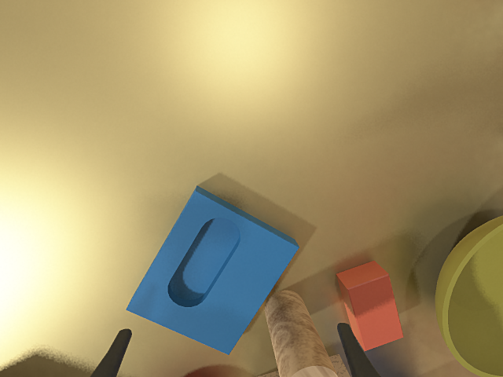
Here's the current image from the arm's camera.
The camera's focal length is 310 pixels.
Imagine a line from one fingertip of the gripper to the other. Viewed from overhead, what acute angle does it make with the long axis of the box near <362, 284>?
73 deg

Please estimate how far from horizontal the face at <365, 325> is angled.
0 deg

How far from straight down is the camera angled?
14 deg

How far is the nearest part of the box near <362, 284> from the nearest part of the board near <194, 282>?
4.4 cm

